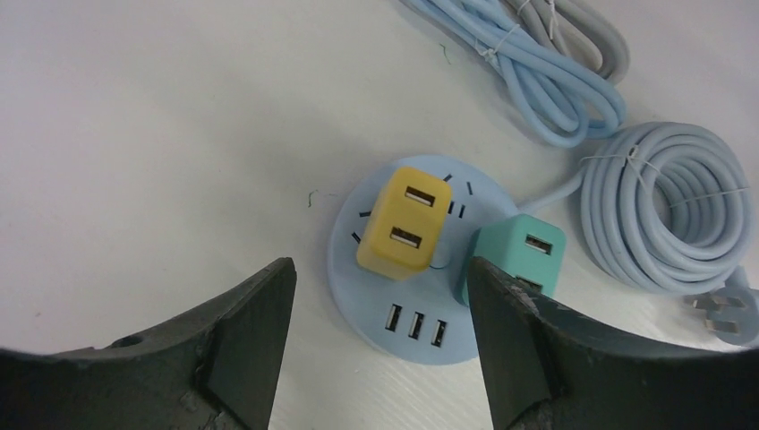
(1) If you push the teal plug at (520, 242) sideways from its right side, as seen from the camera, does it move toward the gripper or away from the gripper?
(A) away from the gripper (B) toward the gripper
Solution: (B) toward the gripper
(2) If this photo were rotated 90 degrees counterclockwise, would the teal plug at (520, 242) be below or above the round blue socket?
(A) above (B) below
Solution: (A) above
